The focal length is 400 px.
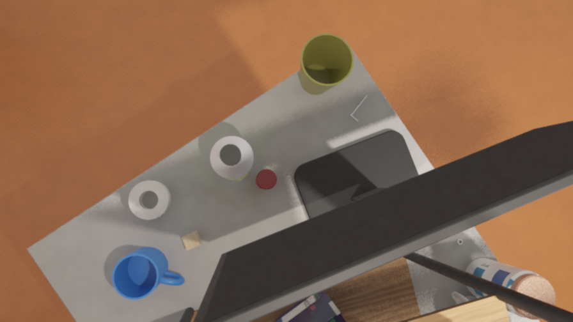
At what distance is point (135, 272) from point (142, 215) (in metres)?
0.10

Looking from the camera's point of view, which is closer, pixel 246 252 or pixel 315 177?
pixel 246 252

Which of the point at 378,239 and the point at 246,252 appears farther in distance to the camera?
the point at 246,252

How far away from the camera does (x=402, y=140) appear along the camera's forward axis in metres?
0.74

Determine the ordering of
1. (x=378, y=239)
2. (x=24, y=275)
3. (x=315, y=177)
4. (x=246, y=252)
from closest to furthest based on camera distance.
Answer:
(x=378, y=239), (x=246, y=252), (x=315, y=177), (x=24, y=275)

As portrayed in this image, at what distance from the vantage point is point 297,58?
1.57 meters

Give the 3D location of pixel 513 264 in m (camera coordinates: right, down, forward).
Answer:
(0.903, 0.412, 1.598)

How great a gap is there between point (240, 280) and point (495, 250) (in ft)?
5.05

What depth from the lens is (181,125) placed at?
1515mm

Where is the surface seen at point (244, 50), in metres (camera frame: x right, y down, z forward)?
(-0.163, -0.429, 1.558)

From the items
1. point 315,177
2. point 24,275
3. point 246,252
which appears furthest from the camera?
point 24,275

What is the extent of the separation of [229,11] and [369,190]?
111.3 centimetres

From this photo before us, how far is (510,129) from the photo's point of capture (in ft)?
5.37

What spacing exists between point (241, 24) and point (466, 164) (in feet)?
4.07

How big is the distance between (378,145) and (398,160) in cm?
4.7

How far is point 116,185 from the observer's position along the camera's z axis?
1.48m

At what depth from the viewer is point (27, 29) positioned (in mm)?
1488

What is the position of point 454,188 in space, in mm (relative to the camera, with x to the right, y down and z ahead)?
(167, 27, 398)

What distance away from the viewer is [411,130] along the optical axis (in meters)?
1.60

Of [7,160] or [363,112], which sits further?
[7,160]

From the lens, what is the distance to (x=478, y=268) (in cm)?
71.3

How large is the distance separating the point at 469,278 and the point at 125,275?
52.8 centimetres

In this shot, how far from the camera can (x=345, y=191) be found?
2.384 ft
